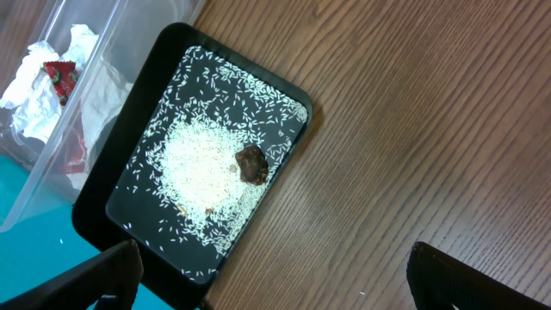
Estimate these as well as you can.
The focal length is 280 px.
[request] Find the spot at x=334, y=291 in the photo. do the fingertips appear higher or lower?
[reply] Higher
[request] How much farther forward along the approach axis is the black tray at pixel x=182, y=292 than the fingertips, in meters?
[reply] About 0.157 meters
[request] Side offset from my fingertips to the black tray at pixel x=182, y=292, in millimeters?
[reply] Left 107 millimeters
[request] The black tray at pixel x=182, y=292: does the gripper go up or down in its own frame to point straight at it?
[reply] Down
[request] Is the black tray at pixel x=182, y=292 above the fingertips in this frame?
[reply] No
